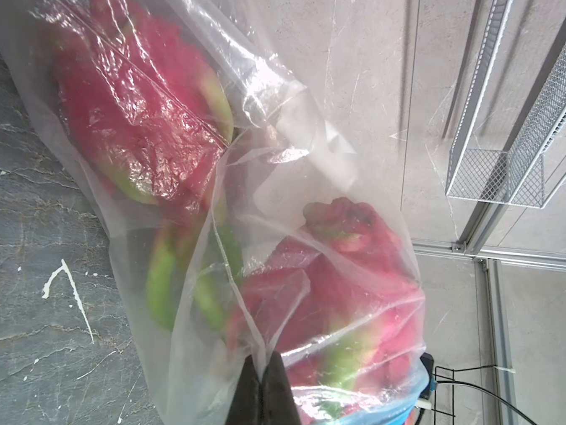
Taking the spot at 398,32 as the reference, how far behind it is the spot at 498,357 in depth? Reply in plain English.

Looks like 321 mm.

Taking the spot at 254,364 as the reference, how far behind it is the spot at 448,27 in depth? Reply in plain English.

Looks like 316 mm.

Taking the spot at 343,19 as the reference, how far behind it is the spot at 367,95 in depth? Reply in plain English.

Looks like 97 mm.

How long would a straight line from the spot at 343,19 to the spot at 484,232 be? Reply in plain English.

I get 614 mm.

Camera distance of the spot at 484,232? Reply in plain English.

It's 747 mm away.

